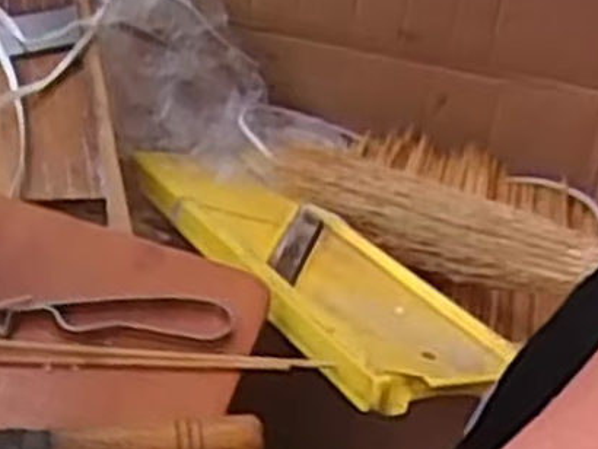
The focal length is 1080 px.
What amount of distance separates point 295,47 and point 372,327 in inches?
14.41

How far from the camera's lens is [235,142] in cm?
87.0

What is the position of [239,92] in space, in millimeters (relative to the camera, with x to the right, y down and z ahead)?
(-49, -110, 889)

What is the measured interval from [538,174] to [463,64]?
0.111 meters

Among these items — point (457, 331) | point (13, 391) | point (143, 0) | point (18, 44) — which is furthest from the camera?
point (143, 0)

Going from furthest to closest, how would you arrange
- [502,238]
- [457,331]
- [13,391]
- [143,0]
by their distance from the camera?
[143,0], [502,238], [457,331], [13,391]

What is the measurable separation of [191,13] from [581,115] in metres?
0.318

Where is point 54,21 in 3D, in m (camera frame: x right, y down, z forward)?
(-0.185, -0.154, 0.799)

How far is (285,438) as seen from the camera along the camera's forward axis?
70.3 cm

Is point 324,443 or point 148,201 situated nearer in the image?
point 324,443

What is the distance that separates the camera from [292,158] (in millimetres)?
781

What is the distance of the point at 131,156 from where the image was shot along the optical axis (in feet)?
2.641

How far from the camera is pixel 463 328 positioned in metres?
0.621

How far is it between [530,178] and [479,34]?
0.133 metres

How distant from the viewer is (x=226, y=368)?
0.544 metres

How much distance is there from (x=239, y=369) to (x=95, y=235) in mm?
126

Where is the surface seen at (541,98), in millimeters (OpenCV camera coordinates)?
(190, -100, 868)

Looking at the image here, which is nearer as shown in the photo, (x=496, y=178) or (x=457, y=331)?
(x=457, y=331)

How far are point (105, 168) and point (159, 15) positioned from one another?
0.196 metres

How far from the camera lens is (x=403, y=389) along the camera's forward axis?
0.558m

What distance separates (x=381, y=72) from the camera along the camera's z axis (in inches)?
35.48

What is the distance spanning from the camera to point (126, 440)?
0.478 meters
